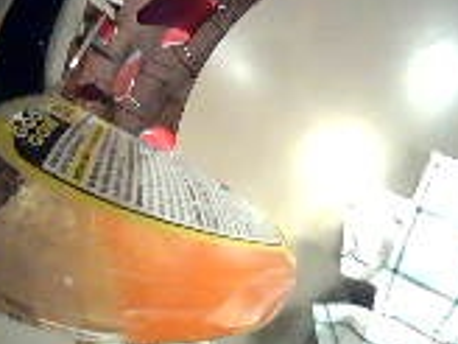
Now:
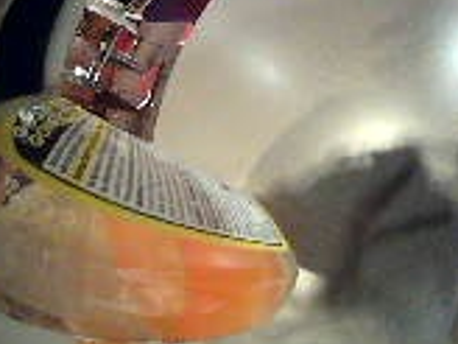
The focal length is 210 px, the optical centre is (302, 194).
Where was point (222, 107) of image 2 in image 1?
[232, 147]
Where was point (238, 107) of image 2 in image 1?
[243, 150]
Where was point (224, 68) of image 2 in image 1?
[232, 120]
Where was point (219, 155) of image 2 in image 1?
[232, 175]
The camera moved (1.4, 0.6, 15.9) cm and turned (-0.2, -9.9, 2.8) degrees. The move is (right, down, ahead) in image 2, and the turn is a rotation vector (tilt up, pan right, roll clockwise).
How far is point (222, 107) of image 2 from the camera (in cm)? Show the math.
Match in image 1: (232, 147)
Lens distortion: too large to triangulate
Depth by eye ≈ 16.8 cm
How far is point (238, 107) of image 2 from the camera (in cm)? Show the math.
Match in image 1: (243, 150)
Lens distortion: too large to triangulate
Depth by eye ≈ 15.7 cm
